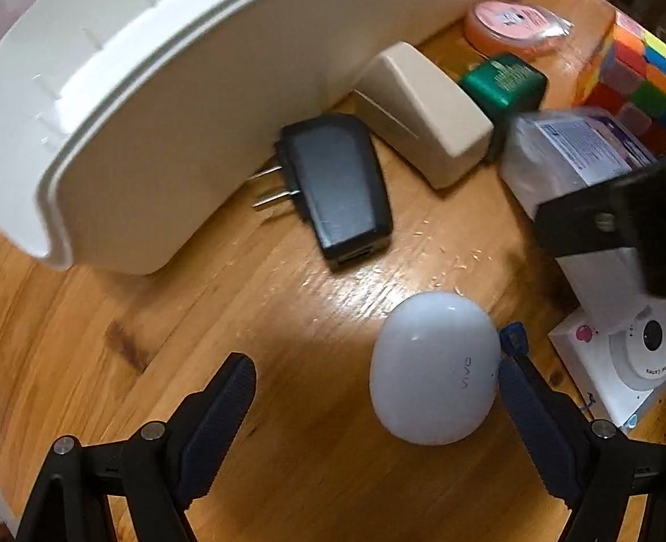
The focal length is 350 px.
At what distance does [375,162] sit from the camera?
12.6 cm

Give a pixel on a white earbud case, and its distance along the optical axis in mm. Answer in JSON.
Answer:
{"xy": [435, 370], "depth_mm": 105}

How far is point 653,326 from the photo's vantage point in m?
0.09

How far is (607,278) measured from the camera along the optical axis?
0.09 m

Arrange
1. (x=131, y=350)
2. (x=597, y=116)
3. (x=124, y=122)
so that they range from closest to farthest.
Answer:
(x=124, y=122) → (x=597, y=116) → (x=131, y=350)

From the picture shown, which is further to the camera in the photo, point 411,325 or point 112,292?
point 112,292

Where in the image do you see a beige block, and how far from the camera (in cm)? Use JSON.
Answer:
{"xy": [424, 115], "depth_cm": 11.1}

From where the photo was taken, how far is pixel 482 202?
0.451ft

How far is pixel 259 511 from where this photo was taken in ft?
0.40

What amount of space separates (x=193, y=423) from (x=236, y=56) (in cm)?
10.7

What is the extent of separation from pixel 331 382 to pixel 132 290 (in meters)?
0.10

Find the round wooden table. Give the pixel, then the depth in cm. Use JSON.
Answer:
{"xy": [270, 440], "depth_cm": 12.8}

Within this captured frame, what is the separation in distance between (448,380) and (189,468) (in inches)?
3.16

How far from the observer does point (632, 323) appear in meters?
0.09

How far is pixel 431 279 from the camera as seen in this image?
0.13m

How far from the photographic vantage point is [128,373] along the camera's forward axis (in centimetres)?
14.1

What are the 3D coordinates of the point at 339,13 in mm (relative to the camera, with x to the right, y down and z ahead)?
(-1, -98, 108)

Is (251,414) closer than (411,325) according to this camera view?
No

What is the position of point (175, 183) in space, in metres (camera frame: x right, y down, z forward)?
(-0.059, -0.032, 0.119)

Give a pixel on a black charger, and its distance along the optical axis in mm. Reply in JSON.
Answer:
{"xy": [337, 188], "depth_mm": 123}

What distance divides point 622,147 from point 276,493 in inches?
7.73

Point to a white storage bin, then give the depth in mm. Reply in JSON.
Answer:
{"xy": [213, 70], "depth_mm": 92}
